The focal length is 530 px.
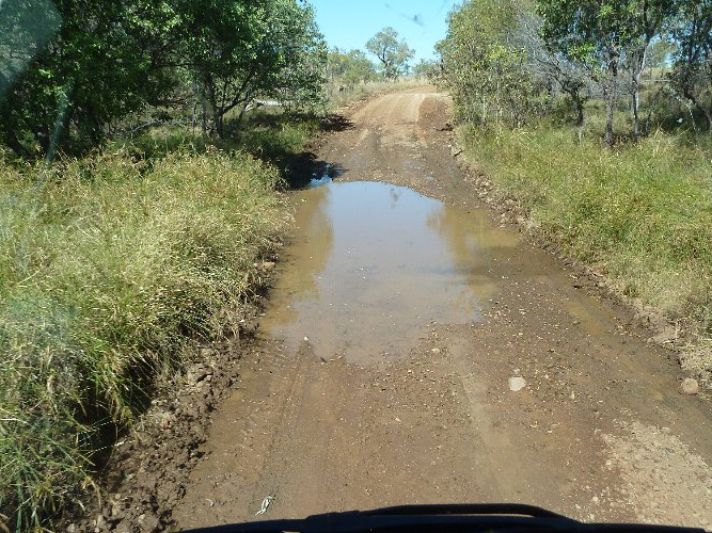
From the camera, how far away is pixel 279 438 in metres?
4.33

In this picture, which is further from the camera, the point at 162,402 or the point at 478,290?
the point at 478,290

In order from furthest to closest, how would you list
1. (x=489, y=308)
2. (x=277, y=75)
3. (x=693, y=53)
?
(x=277, y=75), (x=693, y=53), (x=489, y=308)

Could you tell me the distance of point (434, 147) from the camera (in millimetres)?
17611

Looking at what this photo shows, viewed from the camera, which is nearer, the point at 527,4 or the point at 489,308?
the point at 489,308

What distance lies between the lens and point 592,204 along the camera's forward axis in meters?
8.03

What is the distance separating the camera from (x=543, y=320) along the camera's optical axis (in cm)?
611

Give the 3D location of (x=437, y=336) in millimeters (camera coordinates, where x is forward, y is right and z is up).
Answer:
(5847, 902, -774)

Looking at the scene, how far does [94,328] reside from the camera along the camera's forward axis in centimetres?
437

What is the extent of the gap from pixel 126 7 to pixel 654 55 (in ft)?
37.7

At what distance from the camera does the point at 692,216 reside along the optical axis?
6647 millimetres

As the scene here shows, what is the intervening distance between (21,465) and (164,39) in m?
10.2

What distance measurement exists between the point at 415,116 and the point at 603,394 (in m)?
20.7

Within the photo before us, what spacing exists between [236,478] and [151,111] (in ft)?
44.2

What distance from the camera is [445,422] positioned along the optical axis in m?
4.38

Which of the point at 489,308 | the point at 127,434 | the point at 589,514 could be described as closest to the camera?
the point at 589,514

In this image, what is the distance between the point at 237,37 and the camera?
1217 cm

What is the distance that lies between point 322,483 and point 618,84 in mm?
11726

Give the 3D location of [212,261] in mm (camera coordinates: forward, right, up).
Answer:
(6662, -1767, 60)

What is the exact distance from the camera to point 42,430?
3506 millimetres

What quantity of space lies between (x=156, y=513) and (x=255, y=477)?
2.25 feet

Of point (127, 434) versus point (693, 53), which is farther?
point (693, 53)

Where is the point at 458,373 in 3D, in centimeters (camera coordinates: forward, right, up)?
(510, 99, -104)
